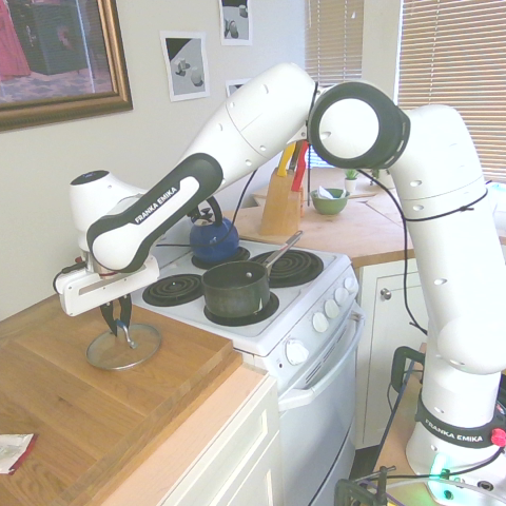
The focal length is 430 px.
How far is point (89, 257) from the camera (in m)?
0.776
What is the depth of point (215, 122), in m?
0.610
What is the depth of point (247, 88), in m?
0.593
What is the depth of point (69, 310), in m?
0.795
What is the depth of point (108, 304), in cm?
85.3
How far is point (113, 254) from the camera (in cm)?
65.2
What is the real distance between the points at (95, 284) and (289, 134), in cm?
46.4
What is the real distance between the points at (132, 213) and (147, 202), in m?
0.030
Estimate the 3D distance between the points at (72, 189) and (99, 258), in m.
0.149
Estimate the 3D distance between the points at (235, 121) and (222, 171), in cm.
7.0
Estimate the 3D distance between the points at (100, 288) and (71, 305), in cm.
6.1
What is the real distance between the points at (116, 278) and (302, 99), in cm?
49.3
